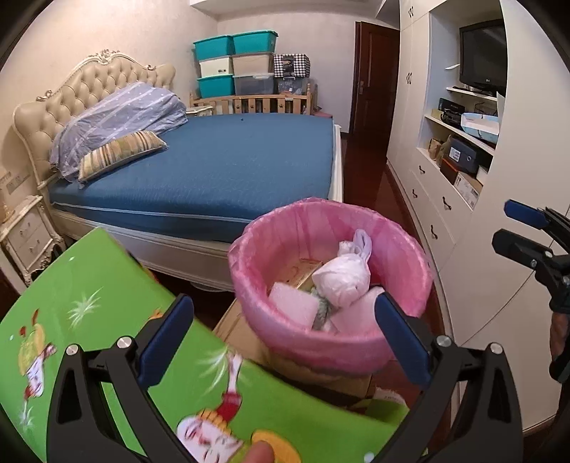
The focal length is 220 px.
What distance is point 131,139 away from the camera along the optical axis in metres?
0.90

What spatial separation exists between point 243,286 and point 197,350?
7.7 centimetres

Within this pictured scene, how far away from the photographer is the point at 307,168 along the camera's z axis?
0.80 metres

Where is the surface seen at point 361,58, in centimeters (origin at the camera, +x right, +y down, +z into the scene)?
(113.6, -258.5, 232.5)

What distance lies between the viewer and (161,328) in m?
0.07

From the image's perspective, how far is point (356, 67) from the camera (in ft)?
8.16

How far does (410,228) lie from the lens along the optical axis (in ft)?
4.94

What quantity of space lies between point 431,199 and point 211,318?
1470mm

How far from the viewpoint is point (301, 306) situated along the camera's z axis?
0.24 meters

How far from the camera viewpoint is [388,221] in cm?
29.9

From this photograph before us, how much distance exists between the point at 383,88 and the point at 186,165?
3174 mm

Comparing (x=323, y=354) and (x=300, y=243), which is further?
(x=300, y=243)

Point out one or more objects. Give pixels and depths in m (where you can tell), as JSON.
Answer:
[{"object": "pink bag", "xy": [331, 342], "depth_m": 0.165}, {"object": "knotted white plastic bag", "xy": [342, 278], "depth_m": 0.286}, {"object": "green cartoon-print table", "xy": [89, 302]}, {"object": "white foam block", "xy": [294, 307], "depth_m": 0.242}, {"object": "blue mattress", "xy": [220, 167], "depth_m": 0.794}]

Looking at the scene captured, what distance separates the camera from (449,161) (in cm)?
95.5

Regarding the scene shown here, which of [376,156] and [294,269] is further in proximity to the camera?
[376,156]

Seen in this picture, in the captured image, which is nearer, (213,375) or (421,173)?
(213,375)

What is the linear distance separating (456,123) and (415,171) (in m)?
0.61

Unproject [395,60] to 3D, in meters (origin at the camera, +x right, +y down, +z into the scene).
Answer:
(1.642, -2.569, 2.172)
